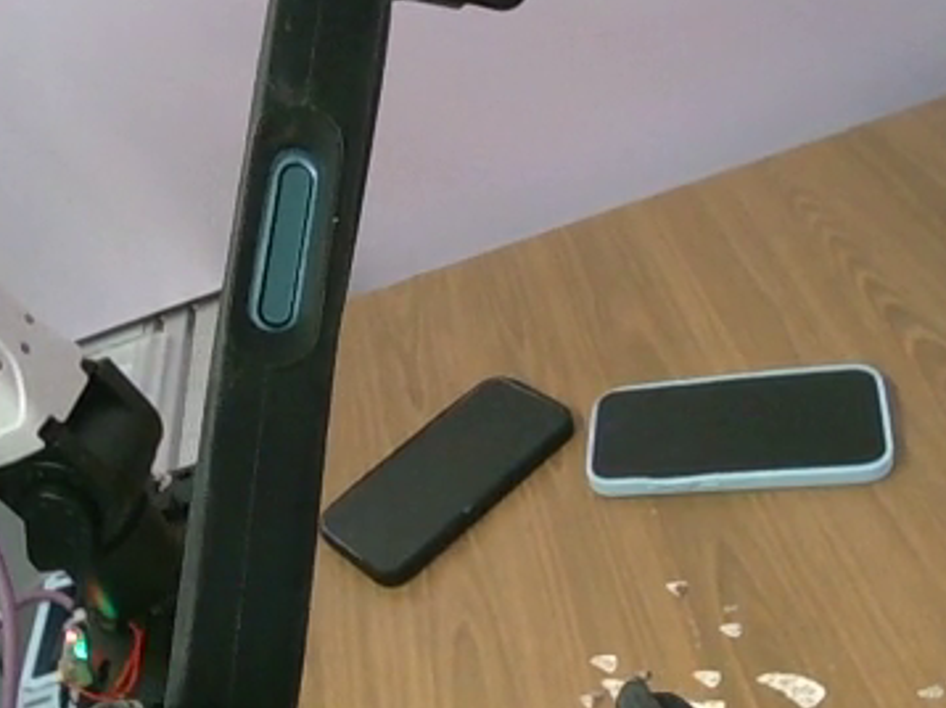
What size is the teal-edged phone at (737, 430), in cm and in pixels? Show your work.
Real size ≈ 15.2 cm
Edge pixels: (588, 438), (892, 422)
Apparent size = √((892 - 588)² + (438 - 422)²) = 304 px
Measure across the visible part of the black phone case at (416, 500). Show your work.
Real size ≈ 15.4 cm
Edge pixels: (349, 561), (540, 391)
Apparent size = √((540 - 349)² + (561 - 391)²) = 256 px
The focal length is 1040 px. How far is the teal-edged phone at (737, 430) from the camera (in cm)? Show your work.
Distance = focal length · real size / apparent size = 1040 · 15.2 / 304 = 52.0 cm
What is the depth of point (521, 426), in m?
0.601
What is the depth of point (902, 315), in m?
0.579
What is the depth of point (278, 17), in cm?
10.3
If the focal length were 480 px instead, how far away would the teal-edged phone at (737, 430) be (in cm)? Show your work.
Distance = focal length · real size / apparent size = 480 · 15.2 / 304 = 24.0 cm
